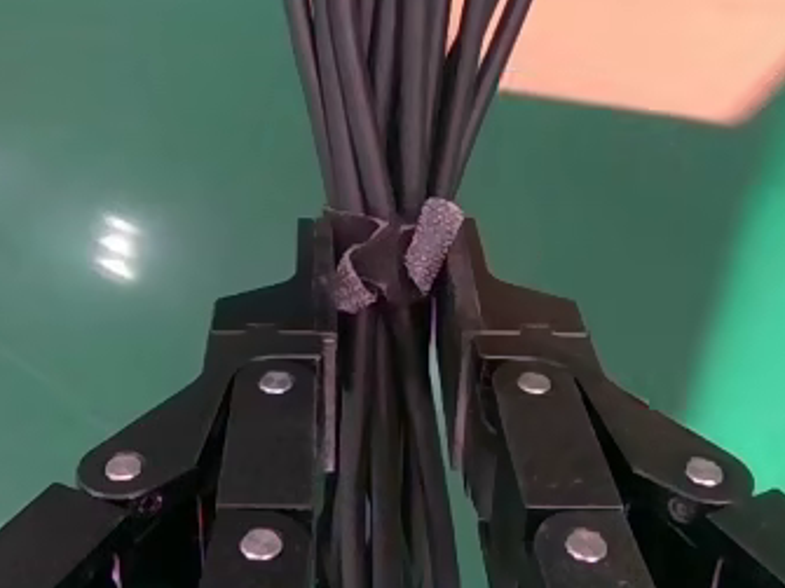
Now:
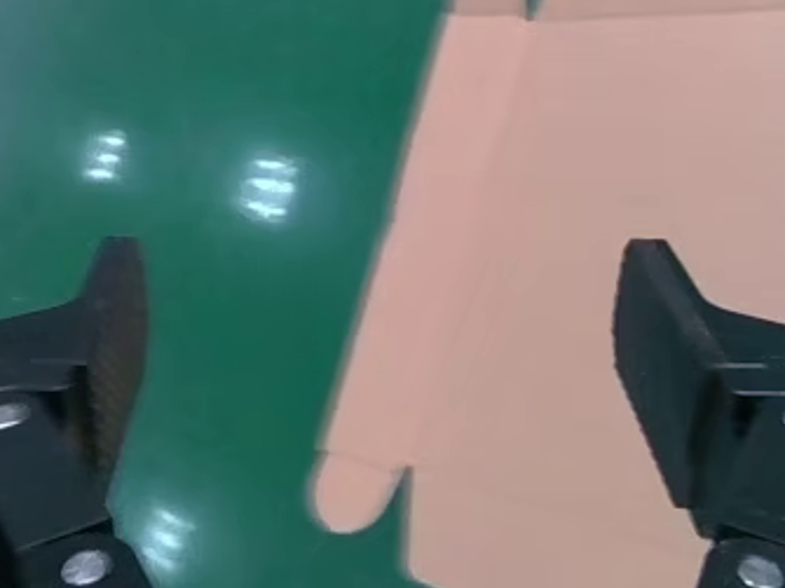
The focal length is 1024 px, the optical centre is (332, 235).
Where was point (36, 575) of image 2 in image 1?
on the gripper
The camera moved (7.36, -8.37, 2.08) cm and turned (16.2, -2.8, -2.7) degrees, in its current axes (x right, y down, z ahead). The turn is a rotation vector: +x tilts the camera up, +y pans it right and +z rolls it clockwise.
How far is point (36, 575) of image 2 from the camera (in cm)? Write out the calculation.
Match in image 1: it moves with the camera, so can't triangulate
Estimated depth ≈ 8.9 cm
